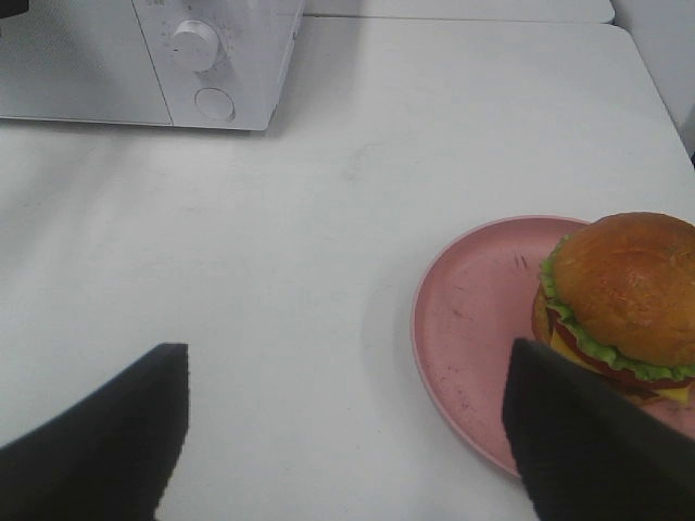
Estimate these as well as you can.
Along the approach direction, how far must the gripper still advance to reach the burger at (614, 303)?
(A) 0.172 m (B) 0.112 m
(A) 0.172 m
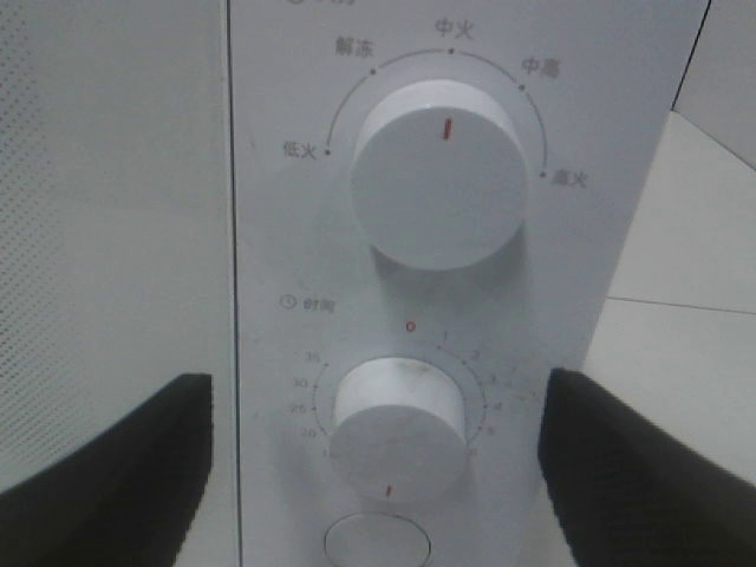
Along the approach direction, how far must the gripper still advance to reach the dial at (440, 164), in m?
0.013 m.
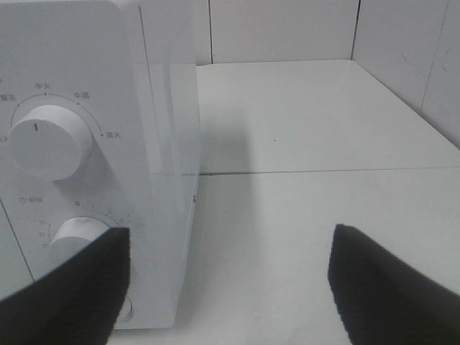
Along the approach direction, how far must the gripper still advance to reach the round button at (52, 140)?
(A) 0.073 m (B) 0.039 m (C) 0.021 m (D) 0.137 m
(A) 0.073 m
